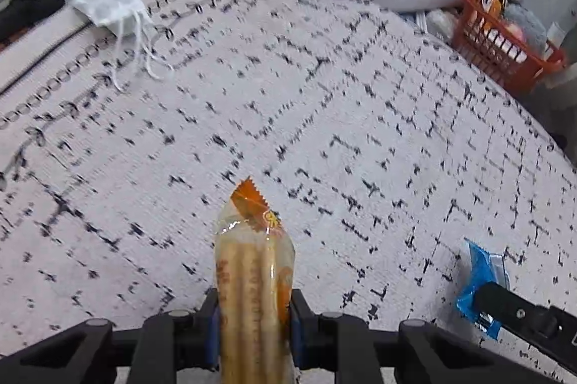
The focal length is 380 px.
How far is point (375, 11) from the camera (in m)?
0.34
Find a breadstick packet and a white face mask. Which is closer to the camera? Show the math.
Breadstick packet: pixel (253, 244), depth: about 12.7 cm
White face mask: pixel (110, 3), depth: about 25.6 cm
Depths: 12.7 < 25.6
Closer: breadstick packet
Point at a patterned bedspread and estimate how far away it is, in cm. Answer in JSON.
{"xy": [60, 203], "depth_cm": 21.7}
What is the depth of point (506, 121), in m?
0.32
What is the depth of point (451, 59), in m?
0.34
